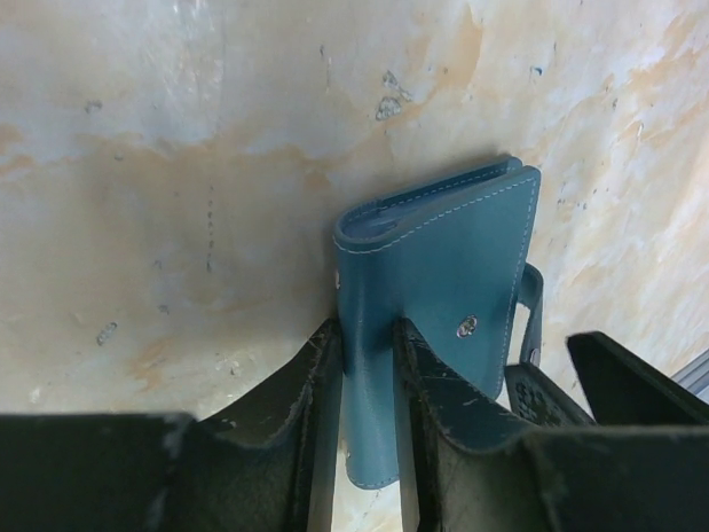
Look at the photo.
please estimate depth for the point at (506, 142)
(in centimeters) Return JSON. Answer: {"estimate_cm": 16.0}
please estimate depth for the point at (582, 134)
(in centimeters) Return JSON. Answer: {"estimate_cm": 18.3}
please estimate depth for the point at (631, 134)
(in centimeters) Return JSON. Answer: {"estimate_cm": 20.5}
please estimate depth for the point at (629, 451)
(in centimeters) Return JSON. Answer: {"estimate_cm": 3.2}
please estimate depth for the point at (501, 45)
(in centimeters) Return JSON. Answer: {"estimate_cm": 13.9}
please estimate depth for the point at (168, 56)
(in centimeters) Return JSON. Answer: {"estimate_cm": 9.3}
